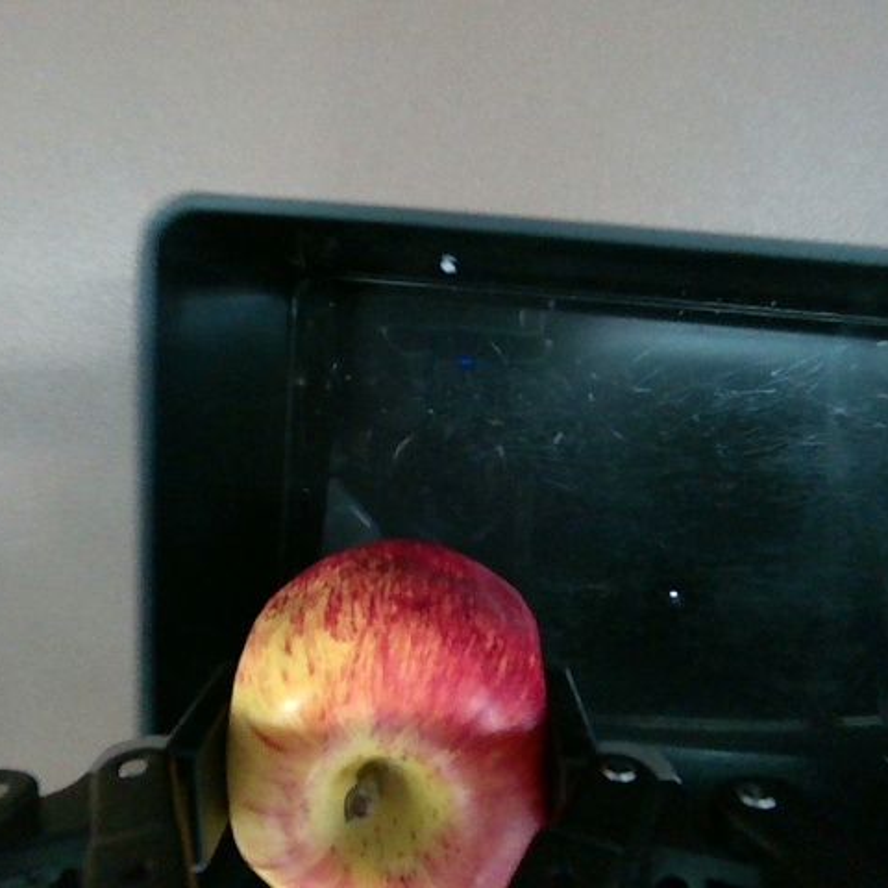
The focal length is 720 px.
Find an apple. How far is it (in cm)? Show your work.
Position in the image: (389, 702)
Endpoints: (230, 714), (546, 714)
Size in the image = 546 - 230 = 316 px
True size ≈ 5.8 cm
Depth = focal length × true size / size in the image = 720 × 5.8 / 316 = 13.2 cm
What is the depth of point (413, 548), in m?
0.162
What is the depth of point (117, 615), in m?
0.287
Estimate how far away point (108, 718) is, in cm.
29.5
